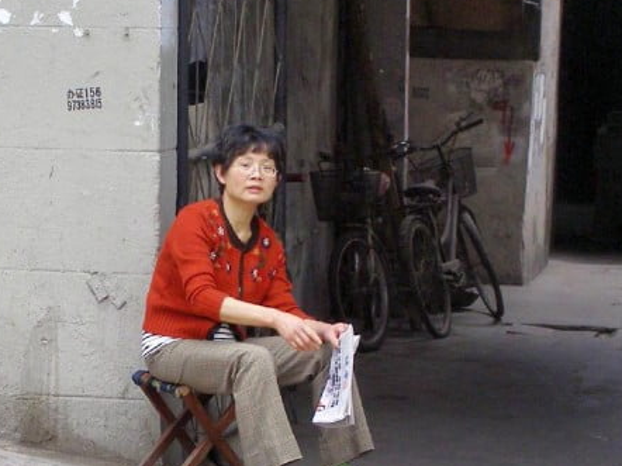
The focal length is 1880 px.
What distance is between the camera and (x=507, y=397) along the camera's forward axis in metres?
10.5

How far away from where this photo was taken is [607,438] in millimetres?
9393

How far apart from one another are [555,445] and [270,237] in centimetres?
230

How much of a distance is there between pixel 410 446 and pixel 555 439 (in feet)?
2.53

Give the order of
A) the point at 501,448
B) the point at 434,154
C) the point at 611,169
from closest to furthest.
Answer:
the point at 501,448
the point at 434,154
the point at 611,169

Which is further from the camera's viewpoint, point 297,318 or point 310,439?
point 310,439

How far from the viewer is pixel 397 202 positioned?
511 inches

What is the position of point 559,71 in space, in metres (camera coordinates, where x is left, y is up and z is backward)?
(-2.56, 1.66, -19.64)

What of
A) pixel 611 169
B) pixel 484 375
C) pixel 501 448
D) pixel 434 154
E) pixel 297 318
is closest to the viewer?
pixel 297 318

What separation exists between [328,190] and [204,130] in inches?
115

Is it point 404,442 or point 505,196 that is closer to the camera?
point 404,442

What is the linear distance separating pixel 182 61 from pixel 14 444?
1.76 m

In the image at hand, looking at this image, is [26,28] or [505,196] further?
[505,196]

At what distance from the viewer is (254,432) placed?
7.14 metres

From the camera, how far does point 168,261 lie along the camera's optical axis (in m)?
7.39

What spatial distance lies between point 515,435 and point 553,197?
10.1m

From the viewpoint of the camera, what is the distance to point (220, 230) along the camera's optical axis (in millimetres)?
7392

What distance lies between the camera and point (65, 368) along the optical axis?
25.7ft

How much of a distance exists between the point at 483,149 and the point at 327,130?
361cm

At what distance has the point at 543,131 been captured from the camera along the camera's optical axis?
16.9 meters

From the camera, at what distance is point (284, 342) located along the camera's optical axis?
7.39m

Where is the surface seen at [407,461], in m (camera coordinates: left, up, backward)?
(-0.45, -1.06, -8.74)

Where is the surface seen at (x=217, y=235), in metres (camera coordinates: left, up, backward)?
(0.37, -0.01, -7.37)
